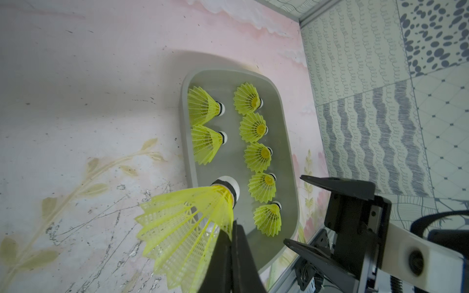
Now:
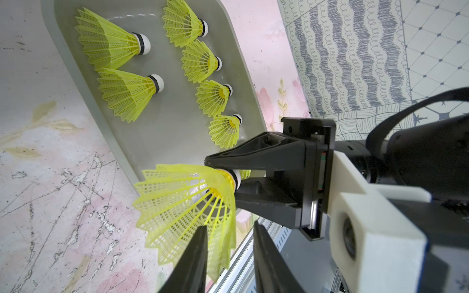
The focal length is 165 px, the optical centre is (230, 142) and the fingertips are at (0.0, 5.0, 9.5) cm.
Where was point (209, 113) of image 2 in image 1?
[252, 168]
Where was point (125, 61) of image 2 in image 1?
[208, 120]
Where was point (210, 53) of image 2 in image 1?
[262, 122]
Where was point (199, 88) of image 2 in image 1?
[249, 147]
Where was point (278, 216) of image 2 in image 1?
[340, 282]
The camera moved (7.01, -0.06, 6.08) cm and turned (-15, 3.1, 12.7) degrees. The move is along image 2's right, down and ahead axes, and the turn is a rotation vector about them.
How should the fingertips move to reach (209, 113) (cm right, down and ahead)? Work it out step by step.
Same point in image 1: (252, 168)
Lens distortion: small
Without the rotation = (252, 168) rotated by (15, -3.1, -12.7) degrees = (243, 120)
Parallax in x = 243 - 209 = 34 px
Pixels from centre = 243 - 230 = 13 px
Depth = (focal length · move right - pixels from centre · move ahead) / parallax = (165 · 7.01 - 13 · 6.08) / 34 = (1156.65 - 79.04) / 34 = 1077.61 / 34 = 31.7 cm
Right of the camera ≈ -4.1 cm
Down from the camera ≈ -5.3 cm
From the fingertips = (right, down, depth) - fingertips = (-4.1, -5.3, 31.7) - (0.0, 5.0, 9.5) = (-4.1, -10.3, 22.2) cm
Would the fingertips close on that exact spot? no
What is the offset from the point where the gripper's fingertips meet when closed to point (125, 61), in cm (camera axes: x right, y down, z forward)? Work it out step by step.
Same point in image 1: (208, 120)
Lens distortion: small
Without the rotation = (208, 120) rotated by (15, -3.1, -12.7) degrees = (187, 80)
Parallax in x = 187 - 125 = 62 px
Pixels from centre = 187 - 230 = -43 px
Depth = (focal length · move right - pixels from centre · move ahead) / parallax = (165 · 7.01 - (-43) · 6.08) / 62 = (1156.65 - (-261.44)) / 62 = 1418.09 / 62 = 22.9 cm
Right of the camera ≈ -14.7 cm
Down from the camera ≈ -10.5 cm
From the fingertips = (right, down, depth) - fingertips = (-14.7, -10.5, 22.9) - (0.0, 5.0, 9.5) = (-14.7, -15.5, 13.4) cm
Would the fingertips close on that exact spot? no
